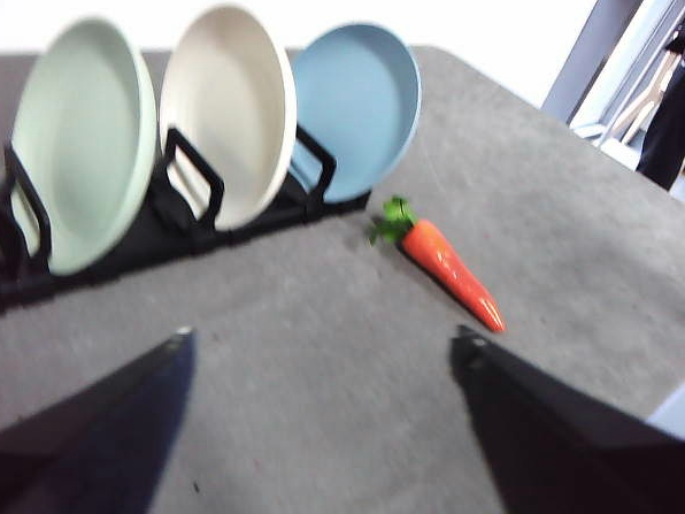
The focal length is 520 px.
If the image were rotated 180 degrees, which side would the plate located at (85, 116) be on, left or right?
right
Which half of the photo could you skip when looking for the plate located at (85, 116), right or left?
right
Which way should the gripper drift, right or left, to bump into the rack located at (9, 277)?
left
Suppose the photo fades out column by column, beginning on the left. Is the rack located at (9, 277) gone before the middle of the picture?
yes
